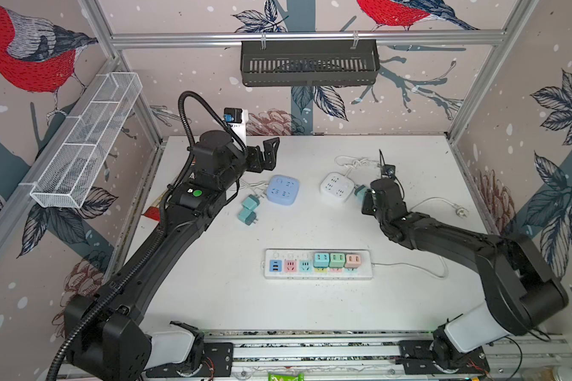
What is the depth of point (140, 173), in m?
1.181
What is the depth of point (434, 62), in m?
1.037
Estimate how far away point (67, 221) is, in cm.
79.4
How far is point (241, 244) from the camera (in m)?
0.951
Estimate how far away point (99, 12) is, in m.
0.876
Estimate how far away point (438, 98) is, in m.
1.150
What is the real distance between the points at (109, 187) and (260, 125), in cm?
57.2
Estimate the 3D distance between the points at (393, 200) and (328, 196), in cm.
33.8
